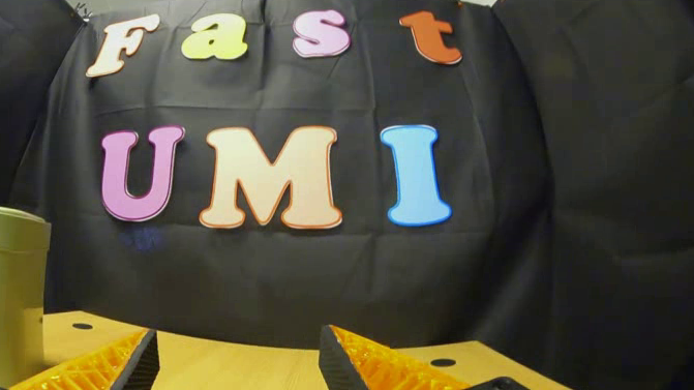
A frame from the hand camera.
What is the distance between the surface at (x=174, y=361) and the surface at (x=354, y=124), measured point to point? Answer: ~77.3 cm
Of the two, the surface at (x=259, y=149) and the surface at (x=410, y=5), which is closest to the camera? Answer: The surface at (x=259, y=149)
Which of the surface at (x=490, y=212) and the surface at (x=472, y=348) is at the greater distance from the camera? Answer: The surface at (x=490, y=212)
dist the surface at (x=209, y=17) to the surface at (x=259, y=149)? Answer: ~70.6 cm
For this image, determine the depth of the surface at (x=174, y=361). Answer: ~50.4 cm
